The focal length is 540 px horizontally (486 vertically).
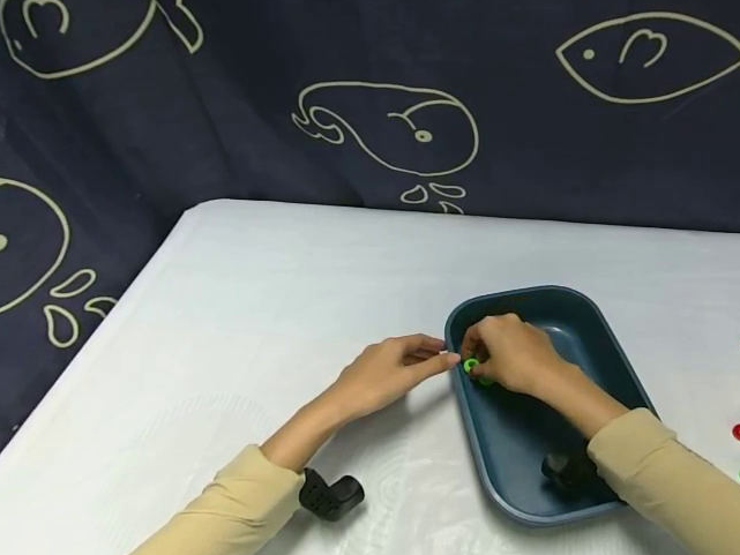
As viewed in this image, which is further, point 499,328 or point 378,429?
point 378,429

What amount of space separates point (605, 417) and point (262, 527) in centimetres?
26.1

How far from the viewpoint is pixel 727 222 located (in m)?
0.629

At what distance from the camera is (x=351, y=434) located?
0.548 meters

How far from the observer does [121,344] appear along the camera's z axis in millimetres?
667

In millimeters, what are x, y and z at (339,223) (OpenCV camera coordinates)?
(-39, -81, 748)

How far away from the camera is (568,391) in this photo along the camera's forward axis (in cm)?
41.7

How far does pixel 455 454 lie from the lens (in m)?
0.522

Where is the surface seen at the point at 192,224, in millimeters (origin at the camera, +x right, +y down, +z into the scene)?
(-236, -83, 803)

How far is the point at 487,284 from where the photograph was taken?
24.00 inches

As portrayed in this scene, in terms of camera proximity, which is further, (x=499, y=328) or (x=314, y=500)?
(x=499, y=328)

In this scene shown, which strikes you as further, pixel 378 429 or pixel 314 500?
pixel 378 429

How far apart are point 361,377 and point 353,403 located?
2.9 cm

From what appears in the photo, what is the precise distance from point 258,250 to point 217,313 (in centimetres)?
10.6

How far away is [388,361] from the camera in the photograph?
49.2 cm

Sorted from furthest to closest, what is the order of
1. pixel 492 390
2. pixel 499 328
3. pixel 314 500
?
pixel 492 390
pixel 499 328
pixel 314 500

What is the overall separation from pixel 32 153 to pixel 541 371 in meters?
0.532

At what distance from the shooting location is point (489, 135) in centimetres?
58.8

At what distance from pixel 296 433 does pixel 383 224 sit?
359 millimetres

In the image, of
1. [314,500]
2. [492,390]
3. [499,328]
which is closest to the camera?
[314,500]

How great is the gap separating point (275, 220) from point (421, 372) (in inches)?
15.13

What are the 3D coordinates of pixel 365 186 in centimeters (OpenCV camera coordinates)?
(-0.6, -13.7, 74.0)

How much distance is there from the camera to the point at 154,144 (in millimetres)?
731
